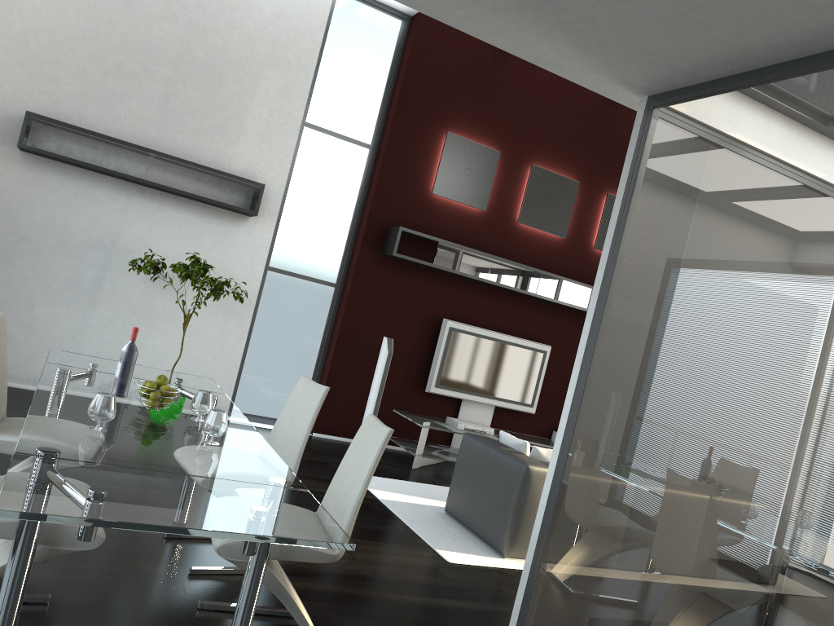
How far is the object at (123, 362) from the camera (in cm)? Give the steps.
Edge pixels: (136, 327), (118, 397)
Real span ≈ 33.4 cm
Apparent span = √((136 − 118)² + (397 − 327)²) = 72 px
Focal length ≈ 720 px
Depth = focal length × real span ÷ apparent span = 720 × 33.4 ÷ 72 = 334.0 cm
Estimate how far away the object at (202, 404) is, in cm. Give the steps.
Edge pixels: (200, 389), (200, 422)
Real span ≈ 14.6 cm
Apparent span = 422 − 389 = 33 px
Depth = focal length × real span ÷ apparent span = 720 × 14.6 ÷ 33 = 318.5 cm
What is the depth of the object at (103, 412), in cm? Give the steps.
Edge pixels: (100, 392), (100, 431)
Real span ≈ 14.1 cm
Apparent span = 431 − 392 = 39 px
Depth = focal length × real span ÷ apparent span = 720 × 14.1 ÷ 39 = 260.3 cm
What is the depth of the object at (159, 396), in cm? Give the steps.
Edge pixels: (137, 393), (180, 395)
Real span ≈ 19.2 cm
Apparent span = √((180 − 137)² + (395 − 393)²) = 43 px
Depth = focal length × real span ÷ apparent span = 720 × 19.2 ÷ 43 = 321.5 cm
